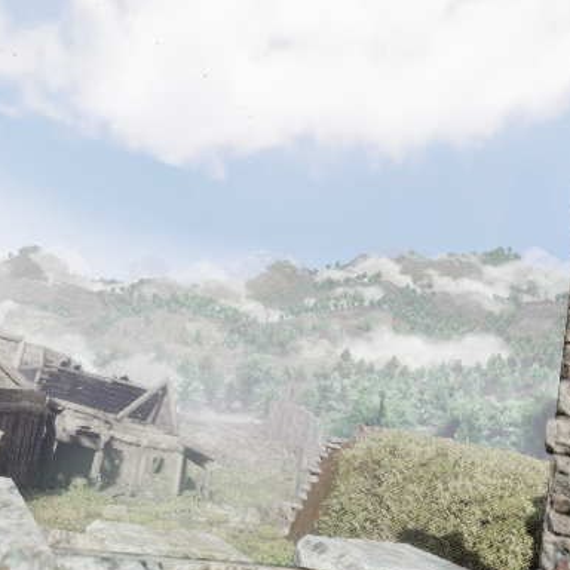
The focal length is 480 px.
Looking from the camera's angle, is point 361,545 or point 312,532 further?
point 312,532

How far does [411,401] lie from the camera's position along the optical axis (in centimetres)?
4558

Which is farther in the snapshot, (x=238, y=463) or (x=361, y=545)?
(x=238, y=463)

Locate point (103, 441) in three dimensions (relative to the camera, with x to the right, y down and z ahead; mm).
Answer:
(-8876, 7688, 21441)

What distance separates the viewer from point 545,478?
10.6 meters

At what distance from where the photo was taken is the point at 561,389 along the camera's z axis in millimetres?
4553

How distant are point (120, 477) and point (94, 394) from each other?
8204 millimetres

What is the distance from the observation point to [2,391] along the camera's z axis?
1224cm

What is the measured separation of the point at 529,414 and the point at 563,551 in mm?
56773

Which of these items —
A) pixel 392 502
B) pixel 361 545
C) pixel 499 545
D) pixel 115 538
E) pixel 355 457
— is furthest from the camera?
pixel 355 457

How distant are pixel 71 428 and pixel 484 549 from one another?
17.6 m

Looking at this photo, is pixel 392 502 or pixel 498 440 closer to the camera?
pixel 392 502

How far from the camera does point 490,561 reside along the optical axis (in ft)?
28.7

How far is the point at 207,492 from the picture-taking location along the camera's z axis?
2578cm

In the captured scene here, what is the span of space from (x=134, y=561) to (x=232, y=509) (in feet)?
50.3

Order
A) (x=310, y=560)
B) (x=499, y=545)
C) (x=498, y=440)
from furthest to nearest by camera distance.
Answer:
(x=498, y=440) > (x=499, y=545) > (x=310, y=560)

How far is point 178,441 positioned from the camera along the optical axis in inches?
1001

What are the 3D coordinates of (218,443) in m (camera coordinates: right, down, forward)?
(-8.57, 20.26, 57.64)

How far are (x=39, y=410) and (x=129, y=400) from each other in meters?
16.2

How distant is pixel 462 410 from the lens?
53.5 meters

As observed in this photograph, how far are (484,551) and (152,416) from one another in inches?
1009

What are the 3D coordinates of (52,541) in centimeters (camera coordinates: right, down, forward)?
(-84, 94, 155)

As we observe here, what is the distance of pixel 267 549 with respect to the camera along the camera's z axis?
1068 cm
